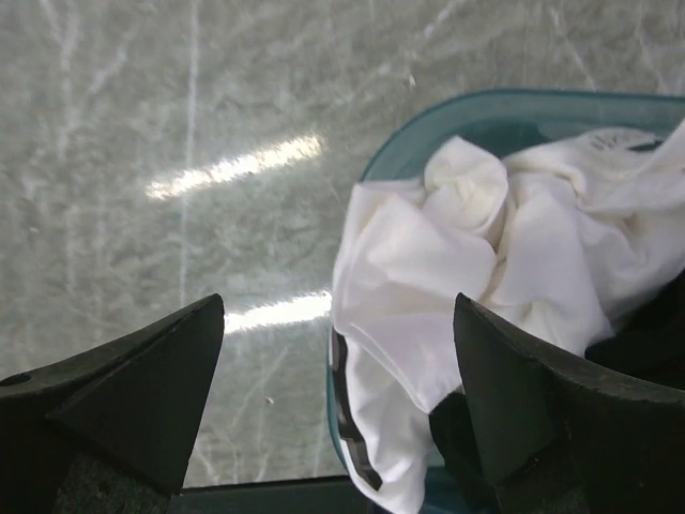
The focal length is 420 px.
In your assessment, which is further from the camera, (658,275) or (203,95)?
(203,95)

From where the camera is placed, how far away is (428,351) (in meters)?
0.180

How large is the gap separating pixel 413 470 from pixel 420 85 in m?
0.235

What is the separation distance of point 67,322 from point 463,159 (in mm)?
358

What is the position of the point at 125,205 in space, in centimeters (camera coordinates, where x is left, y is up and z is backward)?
(17.8, 4.0, -32.9)

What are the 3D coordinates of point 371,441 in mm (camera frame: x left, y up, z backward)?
(-11, -99, -222)

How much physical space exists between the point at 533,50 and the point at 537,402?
0.244 metres

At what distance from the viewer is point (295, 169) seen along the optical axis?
0.975ft

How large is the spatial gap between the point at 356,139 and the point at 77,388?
242 millimetres

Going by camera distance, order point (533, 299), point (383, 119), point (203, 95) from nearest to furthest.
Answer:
point (533, 299) < point (383, 119) < point (203, 95)

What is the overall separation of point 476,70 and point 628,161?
0.353 ft

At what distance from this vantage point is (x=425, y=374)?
0.175 meters

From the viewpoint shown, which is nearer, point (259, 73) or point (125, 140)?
point (259, 73)

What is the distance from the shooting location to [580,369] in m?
0.082

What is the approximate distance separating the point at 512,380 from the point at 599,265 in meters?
0.130

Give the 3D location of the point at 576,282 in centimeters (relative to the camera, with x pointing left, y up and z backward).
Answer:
(-9.8, -1.2, -18.2)

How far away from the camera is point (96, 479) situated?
77 millimetres

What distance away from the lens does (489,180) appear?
0.653 feet

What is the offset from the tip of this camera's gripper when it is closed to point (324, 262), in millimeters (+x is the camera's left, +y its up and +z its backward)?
(14, 13, -158)

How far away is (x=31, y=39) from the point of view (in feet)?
1.037

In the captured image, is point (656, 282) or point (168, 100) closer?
point (656, 282)

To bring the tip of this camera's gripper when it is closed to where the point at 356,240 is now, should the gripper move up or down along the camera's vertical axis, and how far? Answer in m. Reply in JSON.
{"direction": "up", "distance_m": 0.026}

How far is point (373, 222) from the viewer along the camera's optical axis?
0.644ft

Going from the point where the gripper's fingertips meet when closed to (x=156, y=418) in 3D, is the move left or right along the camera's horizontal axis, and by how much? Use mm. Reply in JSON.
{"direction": "left", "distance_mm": 41}

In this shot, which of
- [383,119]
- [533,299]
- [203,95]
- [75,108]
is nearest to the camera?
[533,299]

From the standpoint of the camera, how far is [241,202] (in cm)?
31.0

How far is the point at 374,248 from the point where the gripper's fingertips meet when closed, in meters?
0.057
